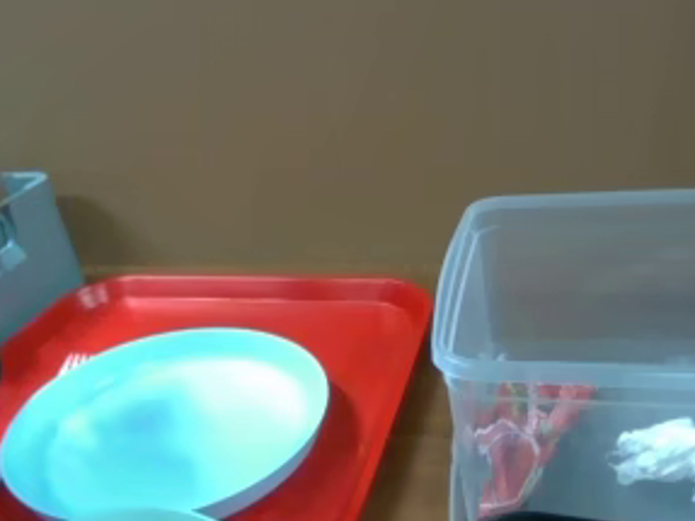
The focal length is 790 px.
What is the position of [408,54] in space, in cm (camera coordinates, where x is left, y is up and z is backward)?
(-4.1, 14.4, -55.9)

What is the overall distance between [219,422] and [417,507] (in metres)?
0.14

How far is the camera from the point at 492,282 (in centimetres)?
44.6

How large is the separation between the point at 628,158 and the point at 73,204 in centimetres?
45.0

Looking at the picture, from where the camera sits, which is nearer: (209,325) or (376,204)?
(209,325)

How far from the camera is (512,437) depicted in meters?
0.31

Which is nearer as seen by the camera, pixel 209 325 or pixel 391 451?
pixel 391 451

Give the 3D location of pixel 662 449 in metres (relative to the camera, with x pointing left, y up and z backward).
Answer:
(-0.135, -0.081, -0.342)

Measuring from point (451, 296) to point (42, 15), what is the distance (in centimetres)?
44.0

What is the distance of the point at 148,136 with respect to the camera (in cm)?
63.2

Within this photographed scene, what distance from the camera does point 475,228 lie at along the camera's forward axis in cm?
42.2

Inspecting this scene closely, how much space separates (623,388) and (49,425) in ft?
1.06

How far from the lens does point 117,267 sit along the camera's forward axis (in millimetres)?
694

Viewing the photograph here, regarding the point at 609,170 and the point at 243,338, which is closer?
the point at 243,338

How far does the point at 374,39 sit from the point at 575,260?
22.3cm

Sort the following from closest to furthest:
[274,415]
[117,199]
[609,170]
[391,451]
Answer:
[391,451] < [274,415] < [609,170] < [117,199]

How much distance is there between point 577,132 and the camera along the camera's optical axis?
55.5cm

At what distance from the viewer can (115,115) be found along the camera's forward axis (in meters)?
0.63

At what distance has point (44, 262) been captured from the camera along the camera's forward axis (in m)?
0.62

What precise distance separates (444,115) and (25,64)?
1.122 ft

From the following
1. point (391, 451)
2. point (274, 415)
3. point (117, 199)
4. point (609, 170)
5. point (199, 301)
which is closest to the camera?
point (391, 451)

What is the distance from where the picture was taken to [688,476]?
34.1cm

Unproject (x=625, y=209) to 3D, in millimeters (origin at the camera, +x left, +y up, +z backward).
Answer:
(-145, 26, -421)
